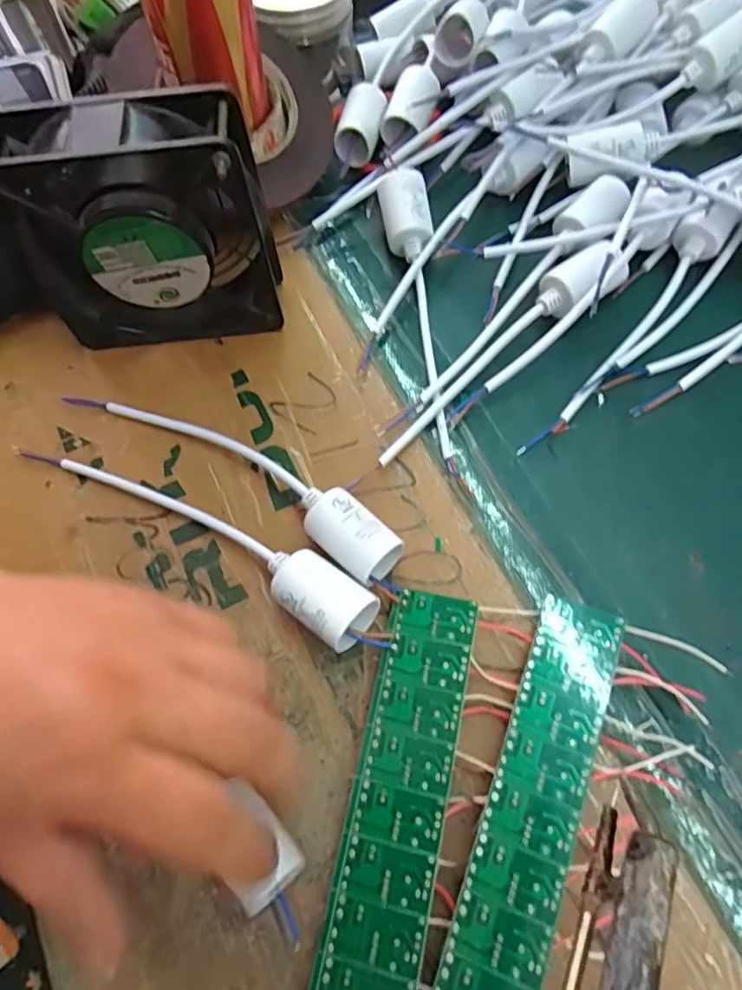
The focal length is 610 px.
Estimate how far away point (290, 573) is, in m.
0.281
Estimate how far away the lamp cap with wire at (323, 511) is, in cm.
31.1
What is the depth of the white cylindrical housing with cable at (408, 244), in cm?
34.5
